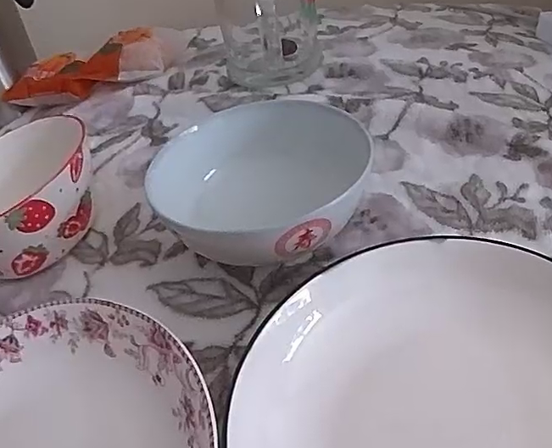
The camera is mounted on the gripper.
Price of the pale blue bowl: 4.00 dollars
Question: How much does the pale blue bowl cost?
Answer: 4.00 dollars

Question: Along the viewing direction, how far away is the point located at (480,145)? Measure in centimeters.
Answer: 33

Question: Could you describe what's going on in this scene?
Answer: Several bowls and plates are set out on a white fabric with a grey leaf and flower pattern. A pale blue bowl sits in the middle, with a strawberry-patterned bowl to its left and two white dishes in front. Behind them are a clear glass container and some orange packaging.

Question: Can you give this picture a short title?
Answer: Bowls and plates on floral fabric

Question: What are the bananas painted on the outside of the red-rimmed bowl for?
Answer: They're strawberries, not bananas, and look decorative.

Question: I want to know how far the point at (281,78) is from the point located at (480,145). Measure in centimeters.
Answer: 18

